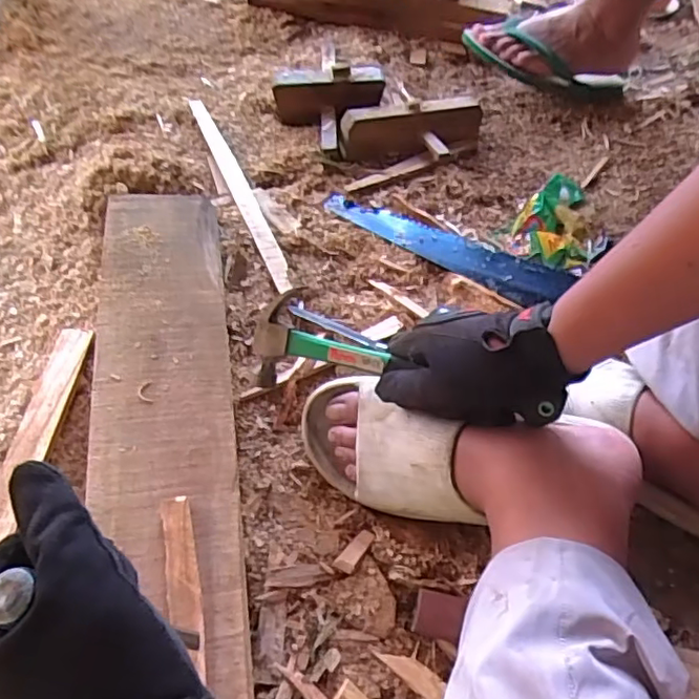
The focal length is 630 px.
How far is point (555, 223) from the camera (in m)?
0.769
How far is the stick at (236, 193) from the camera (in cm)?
77.3
